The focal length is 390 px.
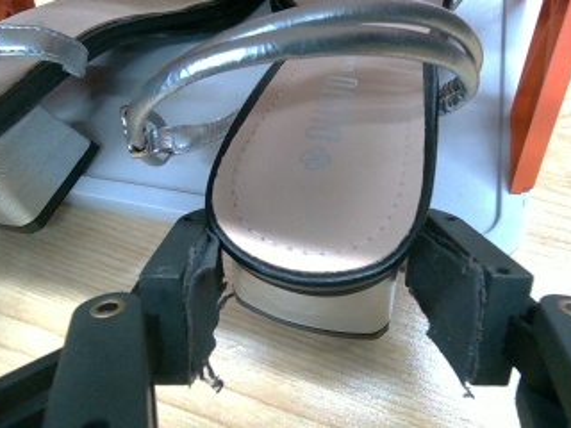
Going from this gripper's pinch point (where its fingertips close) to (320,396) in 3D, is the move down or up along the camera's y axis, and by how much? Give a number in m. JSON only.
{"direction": "down", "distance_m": 0.054}

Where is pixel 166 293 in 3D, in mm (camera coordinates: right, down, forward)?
(-21, 14, 68)

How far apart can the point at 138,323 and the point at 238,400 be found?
83mm

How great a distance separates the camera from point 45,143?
15.2 cm

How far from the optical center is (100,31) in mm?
165

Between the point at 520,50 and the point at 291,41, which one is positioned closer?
the point at 291,41

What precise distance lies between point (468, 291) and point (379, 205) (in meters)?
0.02

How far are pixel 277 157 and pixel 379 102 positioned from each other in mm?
30

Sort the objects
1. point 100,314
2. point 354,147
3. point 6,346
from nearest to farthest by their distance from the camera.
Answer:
point 100,314
point 354,147
point 6,346

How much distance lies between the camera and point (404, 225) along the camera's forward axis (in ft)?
0.26

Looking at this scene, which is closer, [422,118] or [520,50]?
[422,118]

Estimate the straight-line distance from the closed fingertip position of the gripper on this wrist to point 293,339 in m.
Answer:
0.04

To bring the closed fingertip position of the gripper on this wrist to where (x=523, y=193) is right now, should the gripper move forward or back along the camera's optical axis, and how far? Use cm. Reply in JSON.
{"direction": "forward", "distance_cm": 2.2}

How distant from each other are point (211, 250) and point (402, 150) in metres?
0.05

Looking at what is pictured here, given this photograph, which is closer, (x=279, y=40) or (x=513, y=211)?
(x=279, y=40)

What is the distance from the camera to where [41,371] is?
6.0 centimetres

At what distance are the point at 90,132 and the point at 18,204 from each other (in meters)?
0.05

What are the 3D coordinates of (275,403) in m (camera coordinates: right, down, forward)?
(-0.003, 0.063, 0.128)

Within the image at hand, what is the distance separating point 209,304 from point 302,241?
23mm

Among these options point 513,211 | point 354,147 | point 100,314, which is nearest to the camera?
point 100,314

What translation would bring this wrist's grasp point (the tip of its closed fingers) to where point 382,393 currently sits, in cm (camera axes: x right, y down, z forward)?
(2.3, 5.1, 1.2)

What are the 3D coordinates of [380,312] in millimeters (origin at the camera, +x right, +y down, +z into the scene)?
(23, 24, 95)

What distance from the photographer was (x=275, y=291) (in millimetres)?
83

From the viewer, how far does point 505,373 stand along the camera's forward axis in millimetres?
74

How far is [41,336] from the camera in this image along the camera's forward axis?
15.3 centimetres

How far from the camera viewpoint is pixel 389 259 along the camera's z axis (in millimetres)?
76

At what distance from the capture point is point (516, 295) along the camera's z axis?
69 millimetres
